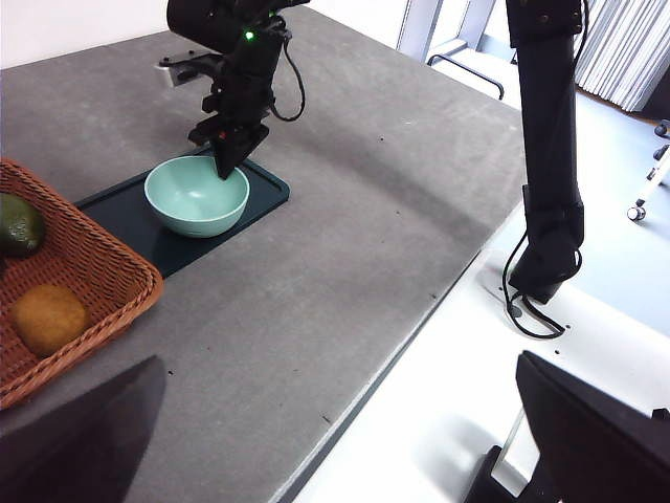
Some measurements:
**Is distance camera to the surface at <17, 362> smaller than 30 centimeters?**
No.

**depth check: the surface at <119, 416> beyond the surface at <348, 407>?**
No.

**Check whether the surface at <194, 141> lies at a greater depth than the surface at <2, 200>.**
Yes.

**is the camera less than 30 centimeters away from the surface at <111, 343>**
No.

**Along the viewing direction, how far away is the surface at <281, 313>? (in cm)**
54.1

